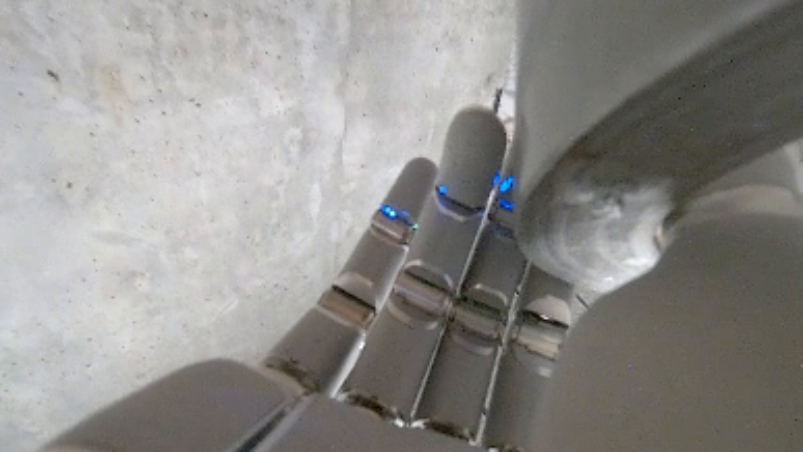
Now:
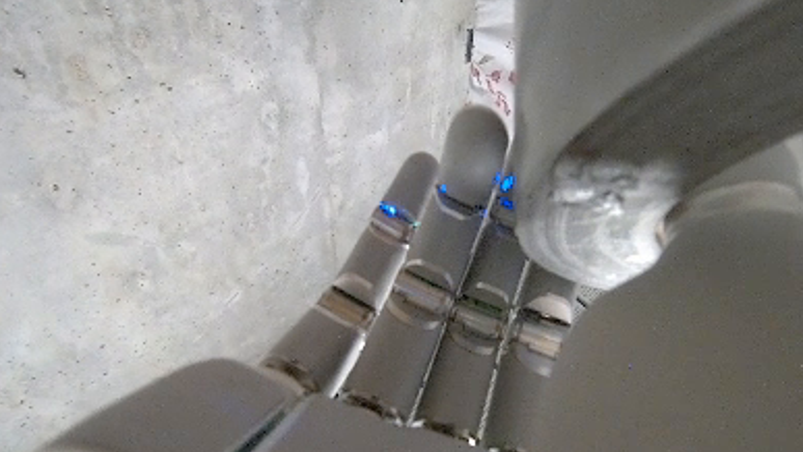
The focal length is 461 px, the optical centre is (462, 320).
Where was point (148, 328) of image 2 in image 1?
[138, 326]
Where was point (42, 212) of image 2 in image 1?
[52, 206]
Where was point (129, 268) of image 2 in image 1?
[129, 268]
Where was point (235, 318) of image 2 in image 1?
[227, 326]
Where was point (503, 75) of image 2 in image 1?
hidden
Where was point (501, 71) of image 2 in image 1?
hidden
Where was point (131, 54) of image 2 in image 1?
[165, 70]
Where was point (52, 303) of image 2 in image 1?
[46, 293]
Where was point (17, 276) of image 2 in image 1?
[15, 264]
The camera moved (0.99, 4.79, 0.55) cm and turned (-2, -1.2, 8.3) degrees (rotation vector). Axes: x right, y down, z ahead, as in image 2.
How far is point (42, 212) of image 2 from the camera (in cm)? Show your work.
In image 1: (52, 206)
Lens distortion: small, but non-square pixels can throw off triangulation
Depth by eye ≈ 57.5 cm
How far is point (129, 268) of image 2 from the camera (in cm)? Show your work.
In image 1: (129, 268)
Lens distortion: small
Without the rotation = (129, 268) rotated by (2, 1.2, -8.3) degrees = (137, 300)
Parallax in y = 300 - 268 = 32 px
Pixels from centre = 300 - 320 = -20 px
Depth = (focal length × move down - pixels from centre × move ahead) / parallax = (461 × 4.79 - (-20) × 0.55) / 32 = (2208.19 - (-11)) / 32 = 2219.19 / 32 = 69.3 cm
